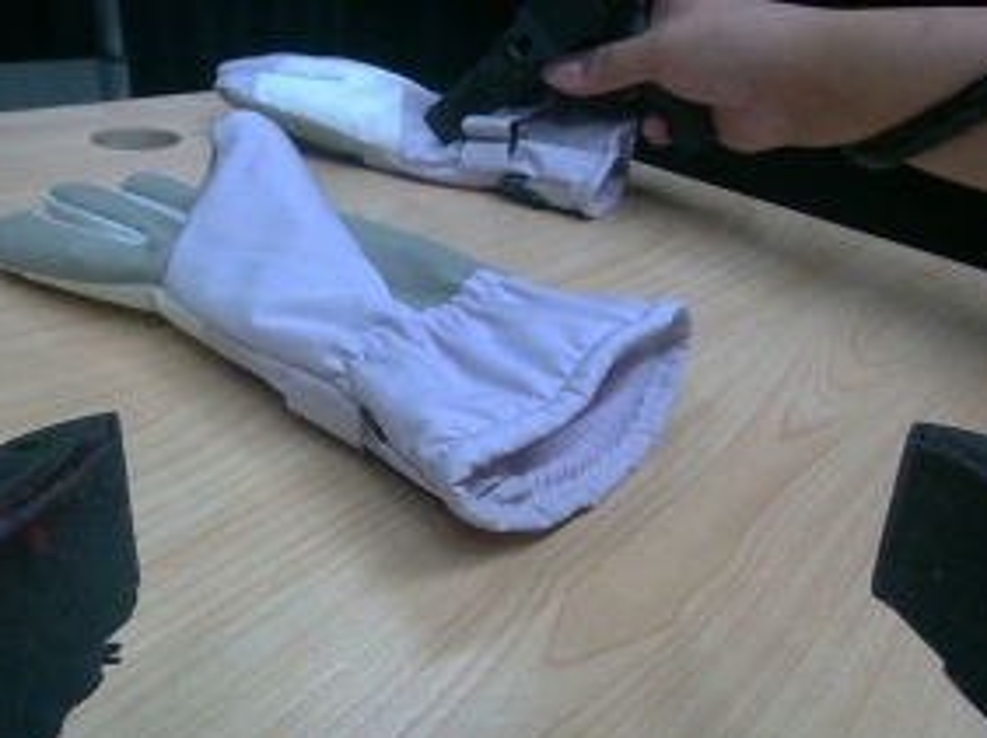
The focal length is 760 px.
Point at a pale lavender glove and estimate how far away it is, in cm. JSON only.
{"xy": [551, 159], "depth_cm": 39.4}
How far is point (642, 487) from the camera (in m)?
0.21
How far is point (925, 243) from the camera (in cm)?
43.2
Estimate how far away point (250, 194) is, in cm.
24.5
